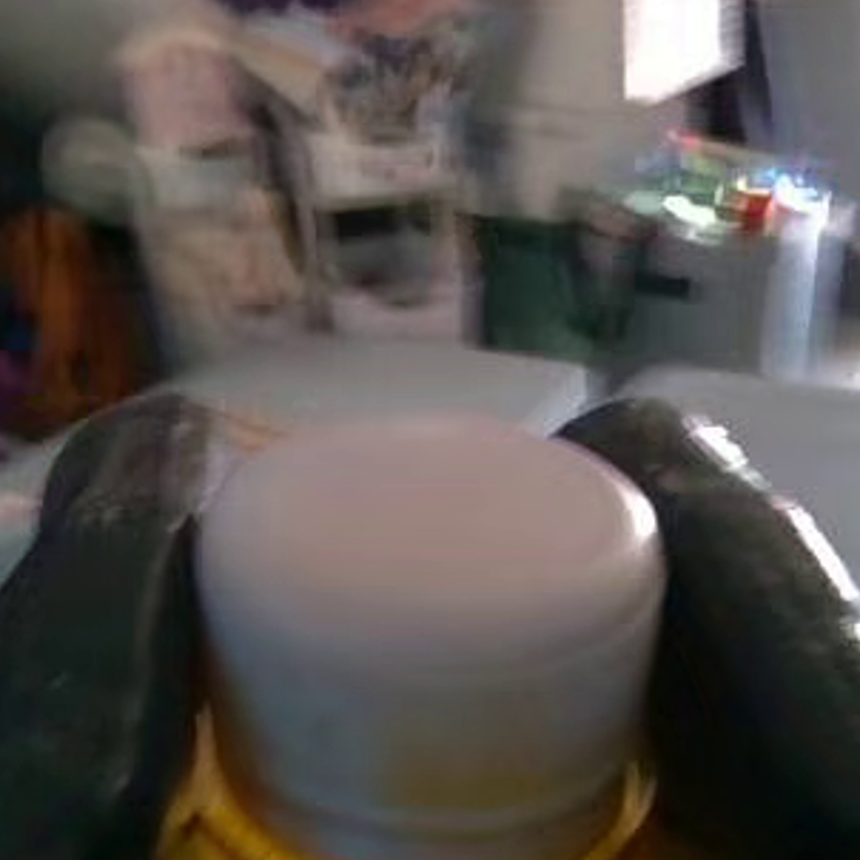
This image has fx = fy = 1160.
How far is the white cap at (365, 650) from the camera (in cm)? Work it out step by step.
Physical size ≈ 2.5 cm
Edge pixels: (212, 650), (650, 650)
Size in pixels = 650 - 212 = 438 px
Distance from the camera = focal length * physical size / size in pixels = 1160 * 2.5 / 438 = 6.6 cm
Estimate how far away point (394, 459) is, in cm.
7.6
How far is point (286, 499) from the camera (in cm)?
7.2
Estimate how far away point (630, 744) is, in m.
0.07
